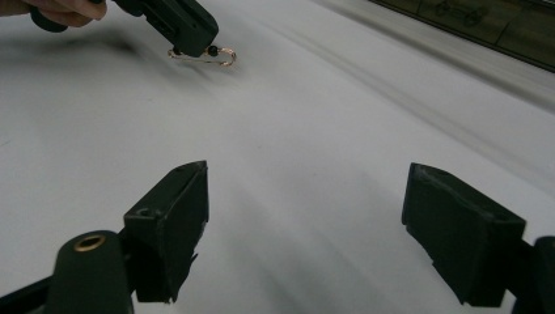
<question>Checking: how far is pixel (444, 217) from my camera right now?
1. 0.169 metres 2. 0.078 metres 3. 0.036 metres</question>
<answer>2</answer>
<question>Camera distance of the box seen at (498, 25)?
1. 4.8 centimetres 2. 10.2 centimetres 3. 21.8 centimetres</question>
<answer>3</answer>
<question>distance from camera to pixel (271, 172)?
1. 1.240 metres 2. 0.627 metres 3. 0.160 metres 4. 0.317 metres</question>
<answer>3</answer>
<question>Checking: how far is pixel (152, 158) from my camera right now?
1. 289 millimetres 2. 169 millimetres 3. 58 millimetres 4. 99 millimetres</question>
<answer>2</answer>
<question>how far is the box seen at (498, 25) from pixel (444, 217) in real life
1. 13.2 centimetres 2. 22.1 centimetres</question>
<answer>2</answer>
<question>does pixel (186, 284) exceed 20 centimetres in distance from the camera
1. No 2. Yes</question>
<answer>1</answer>
